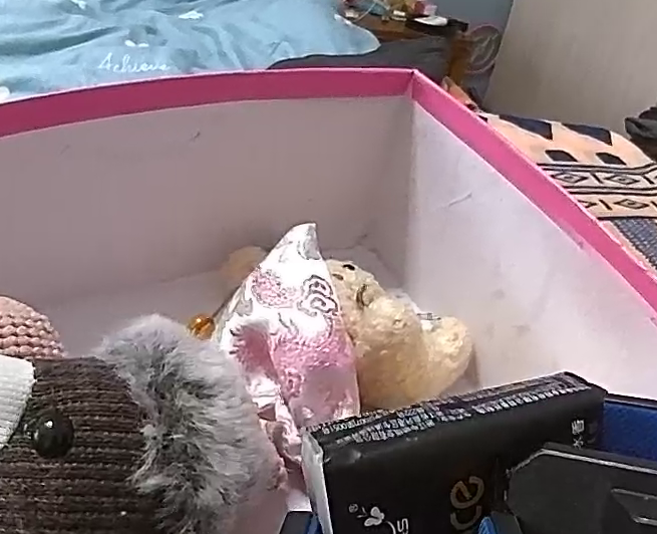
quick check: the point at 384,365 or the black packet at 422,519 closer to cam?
the black packet at 422,519
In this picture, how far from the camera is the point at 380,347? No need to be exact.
217 millimetres
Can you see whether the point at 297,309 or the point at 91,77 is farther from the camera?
the point at 91,77
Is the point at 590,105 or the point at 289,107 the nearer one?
the point at 289,107
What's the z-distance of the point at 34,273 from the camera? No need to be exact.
256 millimetres
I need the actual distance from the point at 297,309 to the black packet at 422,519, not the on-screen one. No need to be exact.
106 millimetres
